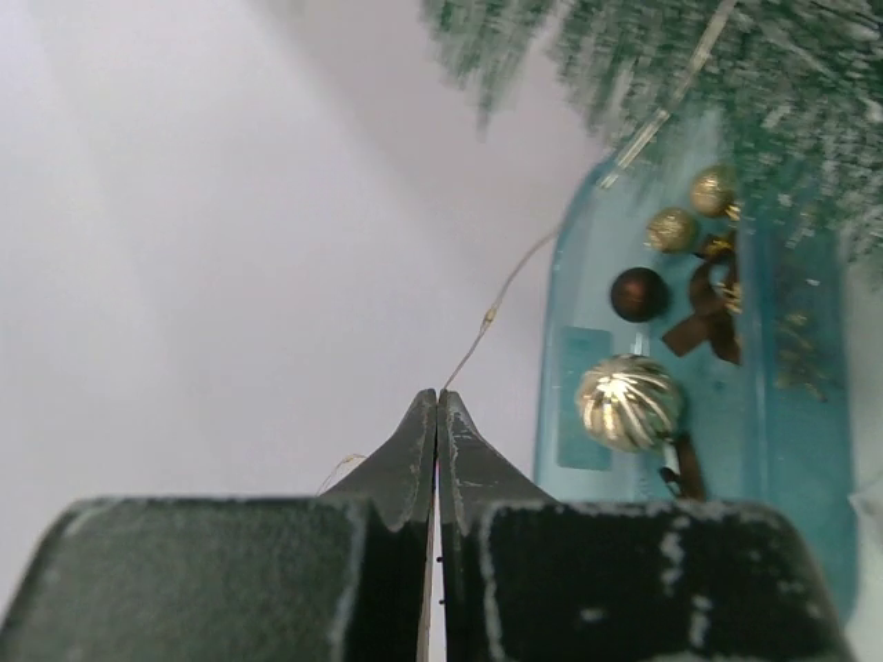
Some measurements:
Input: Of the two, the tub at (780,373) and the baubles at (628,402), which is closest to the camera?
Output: The tub.
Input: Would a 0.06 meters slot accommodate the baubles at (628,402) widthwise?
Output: No.
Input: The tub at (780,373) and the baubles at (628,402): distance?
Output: Around 14.5 centimeters.
